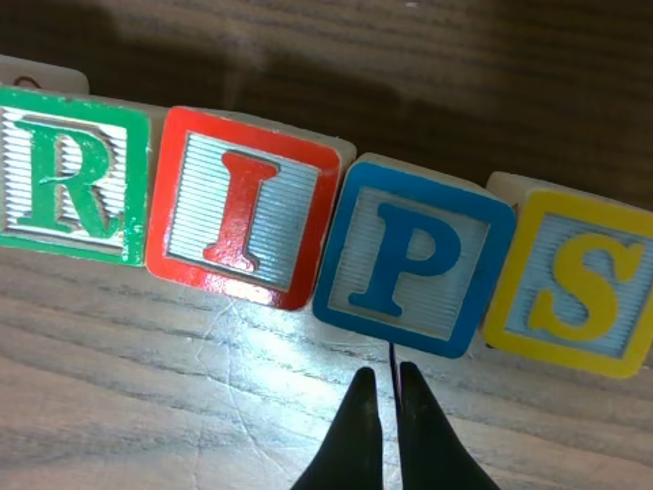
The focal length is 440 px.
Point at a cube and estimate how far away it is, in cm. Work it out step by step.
Pixel: (423, 229)
Edge pixels: (389, 340), (439, 173)
Apparent span = sqrt((439 - 389)**2 + (340 - 173)**2) = 174 px
True span ~ 3.1 cm
Depth = focal length * true span / apparent span = 440 * 3.1 / 174 = 7.8 cm
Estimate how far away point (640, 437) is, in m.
0.118
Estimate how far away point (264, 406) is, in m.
0.120
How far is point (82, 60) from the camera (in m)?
0.099
